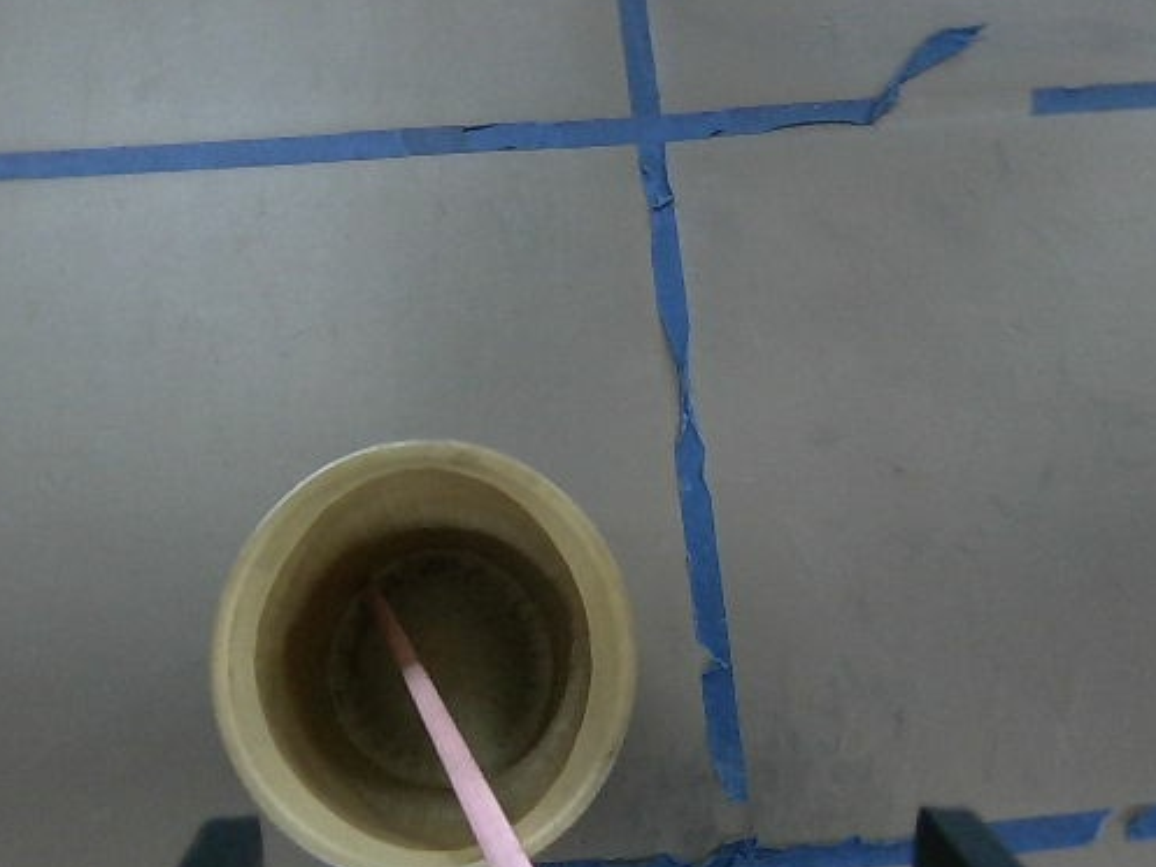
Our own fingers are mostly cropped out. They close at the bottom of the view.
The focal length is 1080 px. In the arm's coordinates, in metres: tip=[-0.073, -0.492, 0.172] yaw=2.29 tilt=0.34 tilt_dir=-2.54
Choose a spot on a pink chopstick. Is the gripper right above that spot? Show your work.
Pink chopstick: at (452, 756)
Spot straight below the gripper: (560, 822)
Gap right in the picture: about -0.021 m
Gap up in the picture: about 0.011 m
Picture right, in the arm's axes = (cos(yaw), sin(yaw)) = (cos(2.29), sin(2.29)) = (-0.659, 0.752)
Picture up, in the arm's axes = (-sin(yaw), cos(yaw)) = (-0.752, -0.659)
Move = gap right * picture right + gap up * picture up = -0.021 * (-0.659, 0.752) + 0.011 * (-0.752, -0.659) = (0.006, -0.023) m
Target = tip + move = (-0.073, -0.492) + (0.006, -0.023) = (-0.067, -0.515) m
Distance to move = sqrt(0.006^2 + (-0.023)^2) = 0.024 m
Lined up (within 0.02 m)? 0.024 >= 0.02, so no
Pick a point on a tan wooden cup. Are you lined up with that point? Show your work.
Tan wooden cup: at (257, 684)
Spot straight below the gripper: (560, 822)
Gap right in the picture: about -0.059 m
Gap up in the picture: about 0.027 m
Picture right, in the arm's axes = (cos(yaw), sin(yaw)) = (cos(2.29), sin(2.29)) = (-0.659, 0.752)
Picture up, in the arm's axes = (-sin(yaw), cos(yaw)) = (-0.752, -0.659)
Move = gap right * picture right + gap up * picture up = -0.059 * (-0.659, 0.752) + 0.027 * (-0.752, -0.659) = (0.019, -0.062) m
Target = tip + move = (-0.073, -0.492) + (0.019, -0.062) = (-0.054, -0.554) m
Distance to move = sqrt(0.019^2 + (-0.062)^2) = 0.065 m
Lined up (within 0.02 m)? 0.065 >= 0.02, so no
